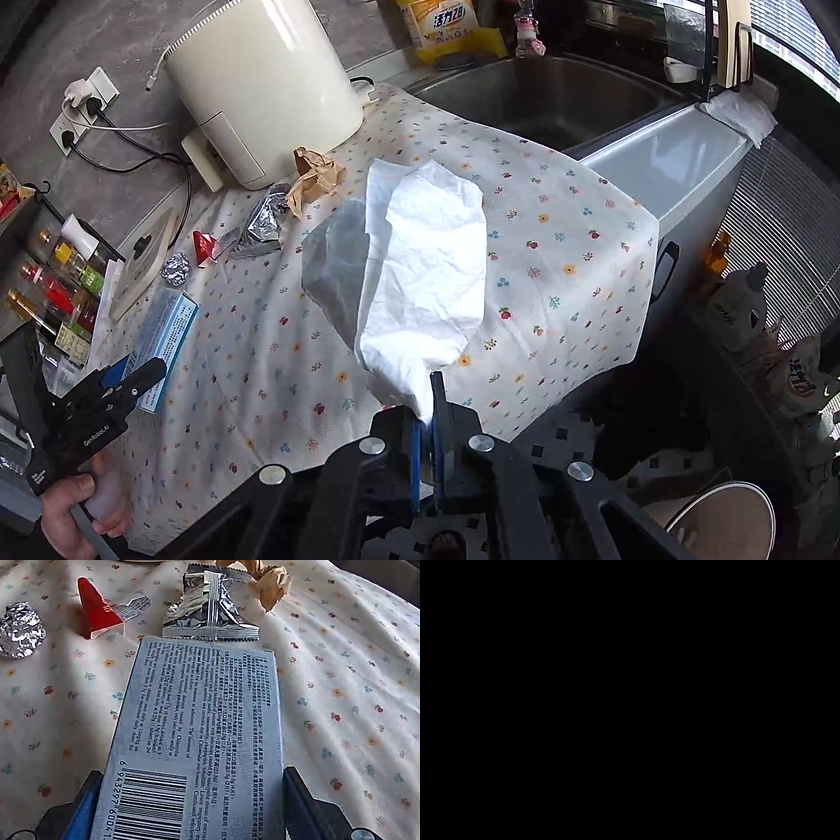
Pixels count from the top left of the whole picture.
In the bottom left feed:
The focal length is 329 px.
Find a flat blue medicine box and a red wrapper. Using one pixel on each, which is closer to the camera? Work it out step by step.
Flat blue medicine box: pixel (197, 755), depth: about 11.0 cm
Red wrapper: pixel (98, 609), depth: about 23.2 cm
Comparison: 11.0 < 23.2
Closer to the camera: flat blue medicine box
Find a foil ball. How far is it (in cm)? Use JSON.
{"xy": [14, 630], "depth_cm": 20.4}
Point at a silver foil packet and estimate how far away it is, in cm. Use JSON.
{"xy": [210, 601], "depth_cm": 25.2}
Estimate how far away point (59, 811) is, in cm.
8.6
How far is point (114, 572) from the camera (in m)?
0.32
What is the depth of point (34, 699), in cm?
20.1
